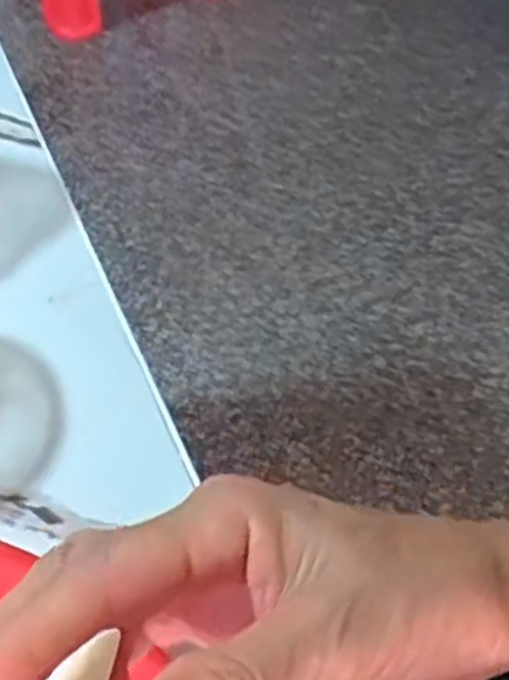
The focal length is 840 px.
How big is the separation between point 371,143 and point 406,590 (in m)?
1.201

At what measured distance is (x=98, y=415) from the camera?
37.3 centimetres

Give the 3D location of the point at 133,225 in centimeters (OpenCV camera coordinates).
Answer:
(-18.6, -17.2, 128.3)

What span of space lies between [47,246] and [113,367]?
82 millimetres

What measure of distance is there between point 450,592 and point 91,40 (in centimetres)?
145.6

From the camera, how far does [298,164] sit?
4.345 feet

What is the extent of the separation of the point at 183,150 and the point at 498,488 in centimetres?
68.0

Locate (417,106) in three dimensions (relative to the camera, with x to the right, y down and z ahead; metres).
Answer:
(0.250, -0.361, 1.365)

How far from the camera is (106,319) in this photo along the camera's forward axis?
0.397 m

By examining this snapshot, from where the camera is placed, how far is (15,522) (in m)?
0.338

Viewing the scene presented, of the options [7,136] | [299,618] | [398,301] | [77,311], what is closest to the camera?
[299,618]

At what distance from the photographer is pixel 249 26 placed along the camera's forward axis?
4.762 ft

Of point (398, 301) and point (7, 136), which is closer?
point (7, 136)

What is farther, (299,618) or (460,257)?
(460,257)

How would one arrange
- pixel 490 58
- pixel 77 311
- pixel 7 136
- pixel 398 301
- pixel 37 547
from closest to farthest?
1. pixel 37 547
2. pixel 77 311
3. pixel 7 136
4. pixel 398 301
5. pixel 490 58

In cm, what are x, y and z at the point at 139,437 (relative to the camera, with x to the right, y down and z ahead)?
(-5.1, 4.3, 36.5)

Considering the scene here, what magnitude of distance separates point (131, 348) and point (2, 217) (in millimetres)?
110

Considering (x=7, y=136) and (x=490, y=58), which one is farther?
(x=490, y=58)

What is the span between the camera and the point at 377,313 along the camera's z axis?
118.8cm

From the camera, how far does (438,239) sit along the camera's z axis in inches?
49.14

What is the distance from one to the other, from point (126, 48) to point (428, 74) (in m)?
0.517

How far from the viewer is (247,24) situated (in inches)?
57.22

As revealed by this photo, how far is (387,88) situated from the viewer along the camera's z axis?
4.525ft
